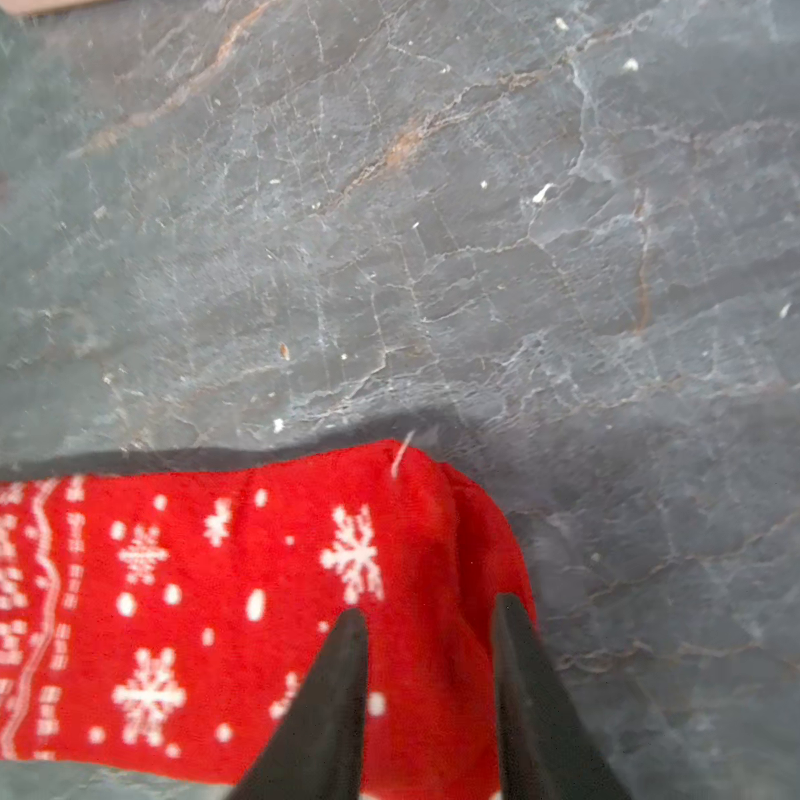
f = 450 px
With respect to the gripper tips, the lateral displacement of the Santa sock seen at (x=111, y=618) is 10cm to the left.
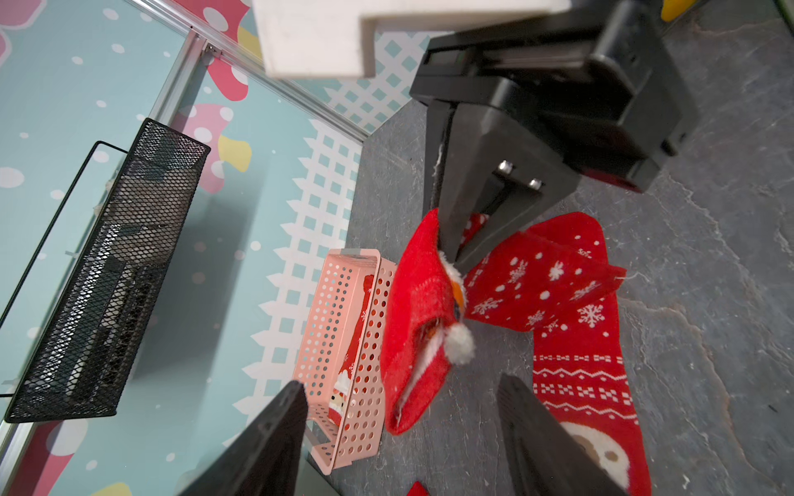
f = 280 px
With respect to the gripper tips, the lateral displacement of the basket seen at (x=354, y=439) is 7cm to the left.
